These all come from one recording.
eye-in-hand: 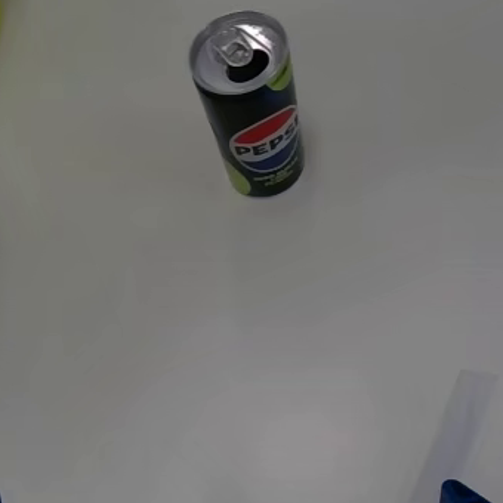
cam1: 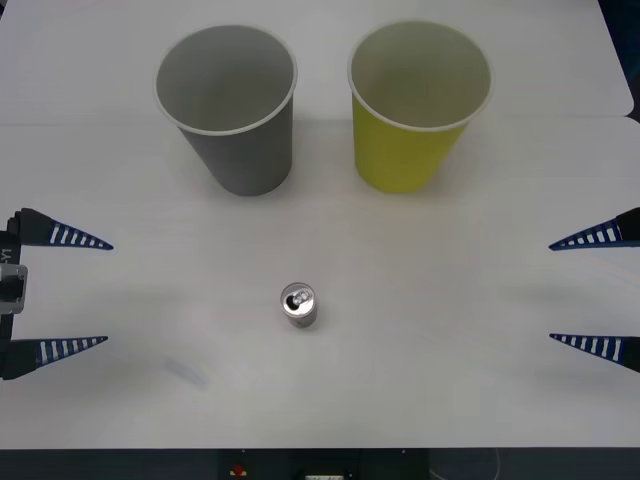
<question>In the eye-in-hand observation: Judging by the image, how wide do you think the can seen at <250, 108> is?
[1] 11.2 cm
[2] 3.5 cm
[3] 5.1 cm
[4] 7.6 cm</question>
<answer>[3]</answer>
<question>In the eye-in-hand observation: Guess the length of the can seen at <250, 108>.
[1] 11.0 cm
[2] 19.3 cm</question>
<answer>[1]</answer>
